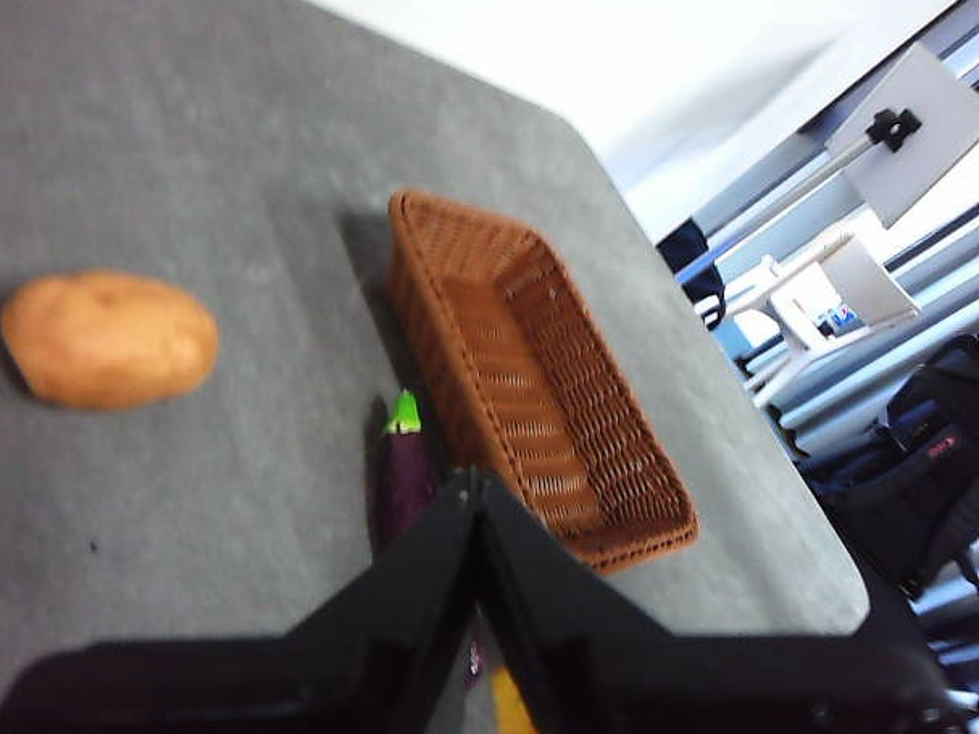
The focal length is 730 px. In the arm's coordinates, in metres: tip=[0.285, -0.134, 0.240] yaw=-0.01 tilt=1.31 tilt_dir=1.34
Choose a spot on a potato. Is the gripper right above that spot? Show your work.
Potato: pixel (110, 339)
Going straight down, the gripper lands: below the image
Gap right in the image ≈ -0.063 m
Gap up in the image ≈ 0.151 m
Image right, in the arm's axes = (cos(yaw), sin(yaw)) = (cos(-0.01), sin(-0.01)) = (1.000, -0.010)
Image up, in the arm's axes = (-sin(yaw), cos(yaw)) = (0.010, 1.000)
Move = gap right * image right + gap up * image up = -0.063 * (1.000, -0.010) + 0.151 * (0.010, 1.000) = (-0.061, 0.152) m
New position = tip + move = (0.285, -0.134) + (-0.061, 0.152) = (0.224, 0.018) m
Distance to move = sqrt((-0.061)^2 + 0.152^2) = 0.164 m
Lined up (within 0.02 m)? 0.164 >= 0.02, so no
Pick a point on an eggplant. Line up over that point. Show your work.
Eggplant: pixel (407, 473)
Going straight down, the gripper lands: below the image
Gap right in the image ≈ 0.105 m
Gap up in the image ≈ 0.186 m
Image right, in the arm's axes = (cos(yaw), sin(yaw)) = (cos(-0.01), sin(-0.01)) = (1.000, -0.010)
Image up, in the arm's axes = (-sin(yaw), cos(yaw)) = (0.010, 1.000)
Move = gap right * image right + gap up * image up = 0.105 * (1.000, -0.010) + 0.186 * (0.010, 1.000) = (0.107, 0.185) m
New position = tip + move = (0.285, -0.134) + (0.107, 0.185) = (0.392, 0.051) m
Distance to move = sqrt(0.107^2 + 0.185^2) = 0.214 m
Already lined up (within 0.02 m)? 0.214 >= 0.02, so no
